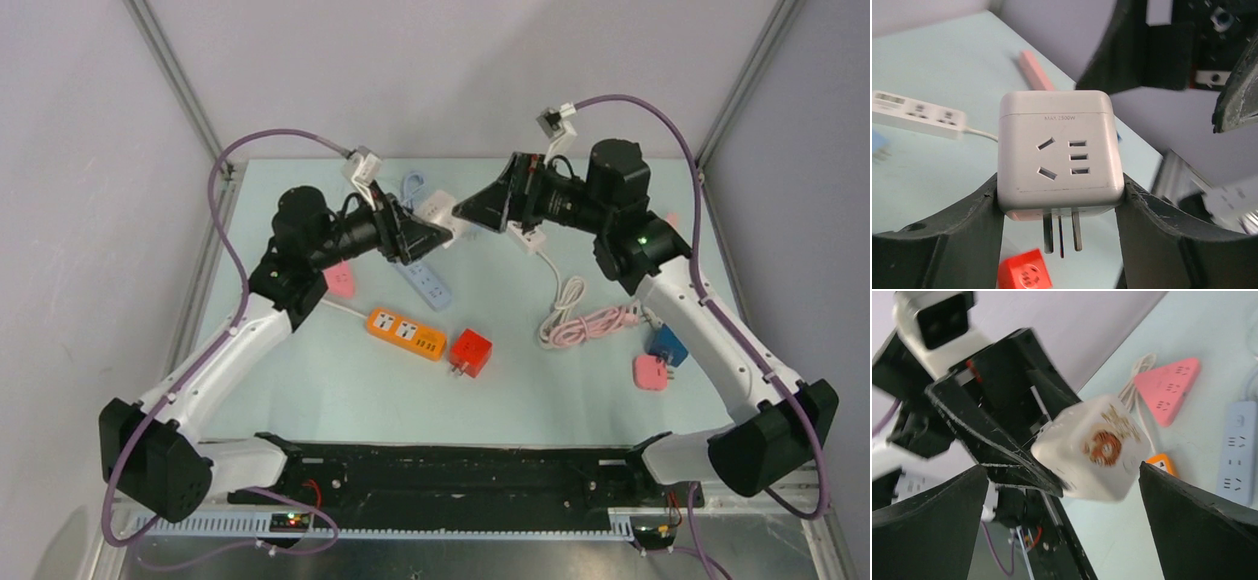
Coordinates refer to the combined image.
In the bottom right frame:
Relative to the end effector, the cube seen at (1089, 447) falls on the right.
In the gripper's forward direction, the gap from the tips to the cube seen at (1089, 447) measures 1.1 cm.
